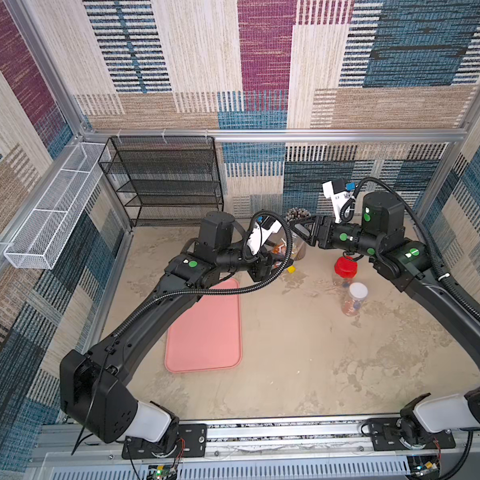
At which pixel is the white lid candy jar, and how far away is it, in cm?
(352, 307), 93.8 cm
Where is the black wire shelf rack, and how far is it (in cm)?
(157, 179), 111.5 cm
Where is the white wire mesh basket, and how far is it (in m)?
(39, 245), 0.713 m
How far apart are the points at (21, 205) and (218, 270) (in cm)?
53.2
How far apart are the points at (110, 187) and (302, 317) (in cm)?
82.3
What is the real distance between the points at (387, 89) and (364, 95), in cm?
6.4
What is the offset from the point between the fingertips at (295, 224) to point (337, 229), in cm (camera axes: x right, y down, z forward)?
7.6, 1.6, -7.9
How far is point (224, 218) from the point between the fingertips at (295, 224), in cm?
18.1
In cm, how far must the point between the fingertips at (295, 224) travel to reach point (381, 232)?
20.6
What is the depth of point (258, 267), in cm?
63.9
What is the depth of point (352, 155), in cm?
106.3
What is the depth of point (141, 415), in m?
0.539
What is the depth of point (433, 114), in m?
0.941
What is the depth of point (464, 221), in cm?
99.8
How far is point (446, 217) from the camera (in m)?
1.100
